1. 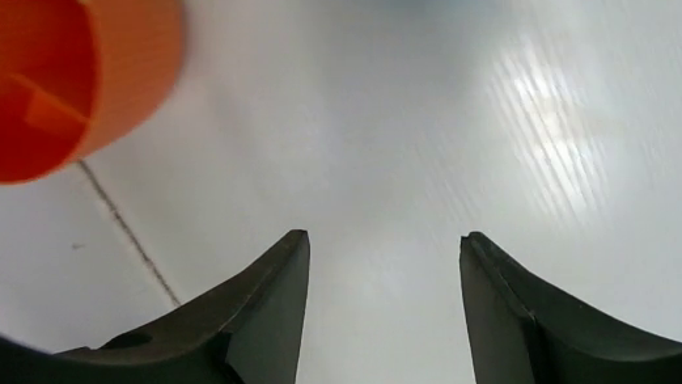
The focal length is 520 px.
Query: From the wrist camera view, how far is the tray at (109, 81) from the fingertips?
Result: 16.8 cm
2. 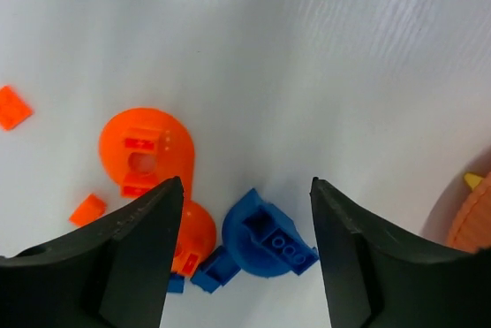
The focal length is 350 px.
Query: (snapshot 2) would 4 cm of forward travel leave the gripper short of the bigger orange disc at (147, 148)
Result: No
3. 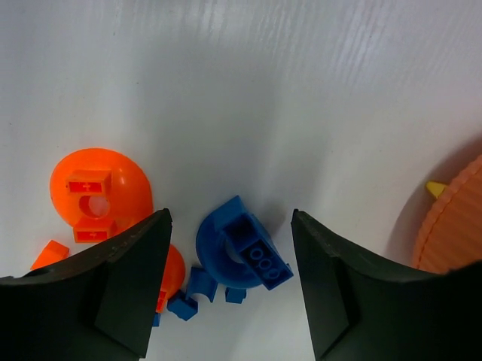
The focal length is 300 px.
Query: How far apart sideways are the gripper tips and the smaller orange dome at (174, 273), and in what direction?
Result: 3.2 cm left
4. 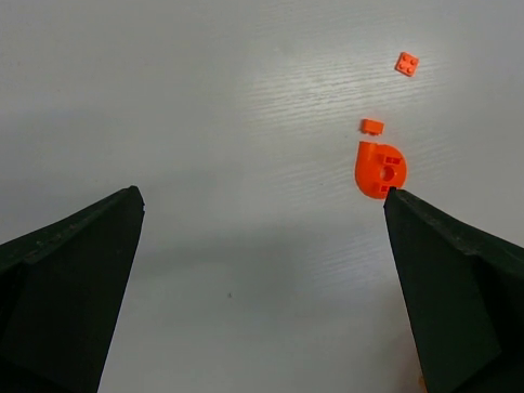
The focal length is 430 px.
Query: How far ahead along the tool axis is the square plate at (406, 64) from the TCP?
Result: 20.4 cm
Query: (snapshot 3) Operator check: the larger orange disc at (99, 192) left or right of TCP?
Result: Left
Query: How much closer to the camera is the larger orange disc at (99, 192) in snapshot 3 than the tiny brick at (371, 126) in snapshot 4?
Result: 23.0 cm
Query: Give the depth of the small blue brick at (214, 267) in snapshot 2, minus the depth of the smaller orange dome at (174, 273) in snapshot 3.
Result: 3.5 cm
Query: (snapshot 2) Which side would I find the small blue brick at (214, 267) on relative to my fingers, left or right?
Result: Left
